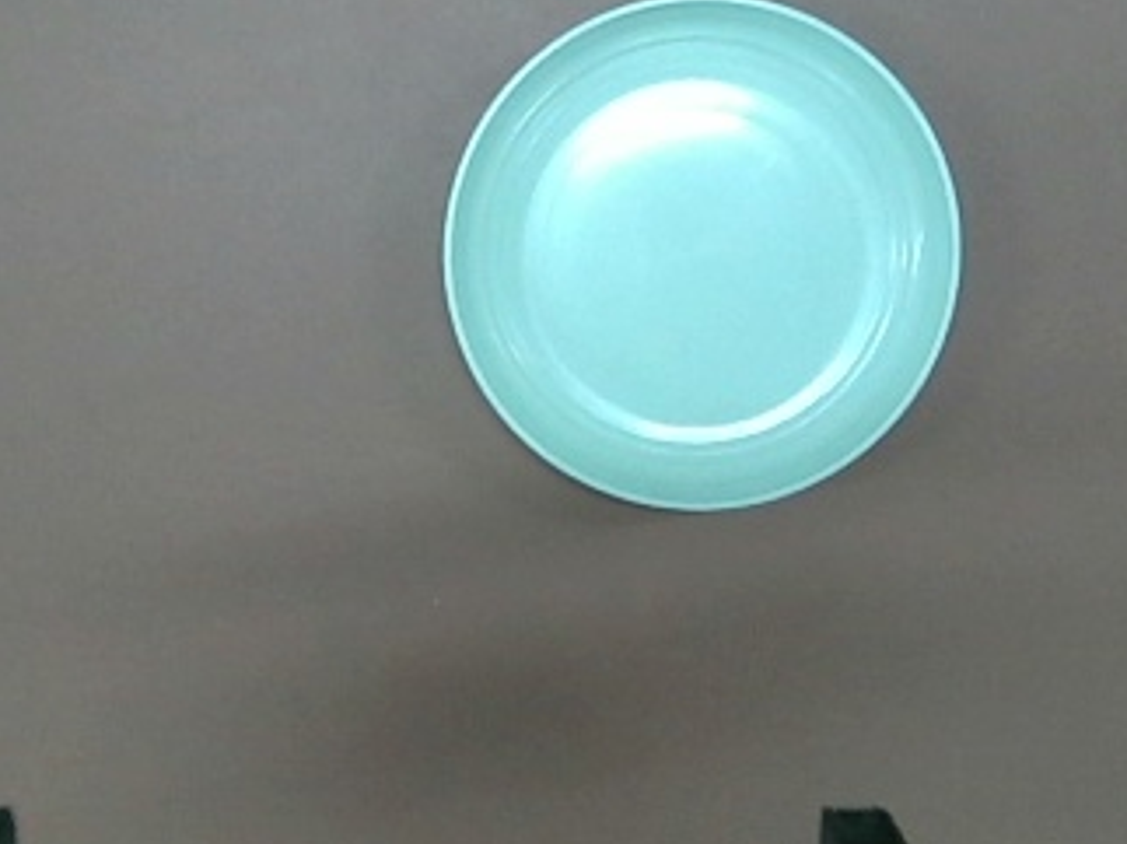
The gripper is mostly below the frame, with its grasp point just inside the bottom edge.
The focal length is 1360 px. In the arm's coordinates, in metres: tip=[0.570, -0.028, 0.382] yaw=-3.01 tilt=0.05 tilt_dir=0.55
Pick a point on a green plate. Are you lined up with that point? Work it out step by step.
Green plate: pixel (701, 239)
Spot straight below the gripper: (528, 379)
Gap right in the image ≈ 0.068 m
Gap up in the image ≈ 0.052 m
Image right, in the arm's axes = (cos(yaw), sin(yaw)) = (cos(-3.01), sin(-3.01)) = (-0.991, -0.131)
Image up, in the arm's axes = (-sin(yaw), cos(yaw)) = (0.131, -0.991)
Move = gap right × image right + gap up × image up = 0.068 × (-0.991, -0.131) + 0.052 × (0.131, -0.991) = (-0.061, -0.060) m
New position = tip + move = (0.570, -0.028) + (-0.061, -0.060) = (0.509, -0.088) m
Length of the move = √((-0.061)² + (-0.060)²) = 0.086 m
Lined up (within 0.02 m)? 0.086 ≥ 0.02, so no
